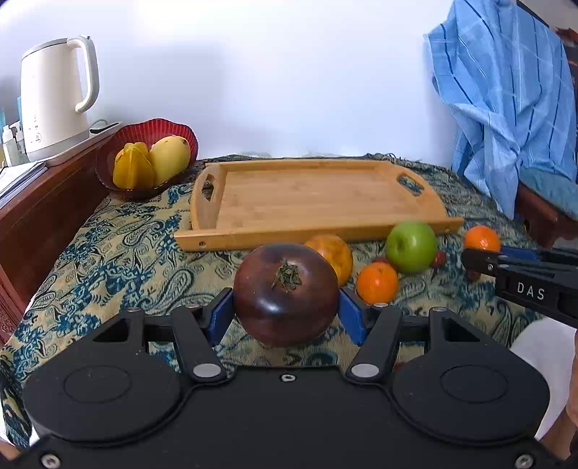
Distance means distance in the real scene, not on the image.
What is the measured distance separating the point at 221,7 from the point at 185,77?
0.210 meters

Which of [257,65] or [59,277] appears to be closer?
[59,277]

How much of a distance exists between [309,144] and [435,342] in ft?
2.301

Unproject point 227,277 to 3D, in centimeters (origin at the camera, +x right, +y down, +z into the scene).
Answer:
(-6.2, 5.2, 27.1)

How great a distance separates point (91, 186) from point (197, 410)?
569mm

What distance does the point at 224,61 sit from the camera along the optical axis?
57.6cm

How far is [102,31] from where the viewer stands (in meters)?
0.456

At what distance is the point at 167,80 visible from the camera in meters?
0.577

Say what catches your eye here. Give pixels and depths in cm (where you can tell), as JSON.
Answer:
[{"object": "dark wooden sideboard", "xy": [43, 202]}, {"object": "white electric kettle", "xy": [54, 97]}, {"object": "red fruit bowl", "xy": [145, 137]}, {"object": "paisley cloth", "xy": [108, 253], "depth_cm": 29.8}]

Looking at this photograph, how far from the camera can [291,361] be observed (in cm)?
19.9

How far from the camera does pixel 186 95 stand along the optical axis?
0.607 metres

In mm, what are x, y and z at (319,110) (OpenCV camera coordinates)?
(85, -312, 671)

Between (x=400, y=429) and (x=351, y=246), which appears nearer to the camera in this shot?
(x=400, y=429)

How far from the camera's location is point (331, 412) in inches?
1.84

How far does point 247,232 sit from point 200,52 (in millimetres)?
546

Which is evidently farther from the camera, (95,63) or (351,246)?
(95,63)

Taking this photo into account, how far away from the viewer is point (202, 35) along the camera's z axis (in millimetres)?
528

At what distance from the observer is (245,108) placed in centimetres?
64.7
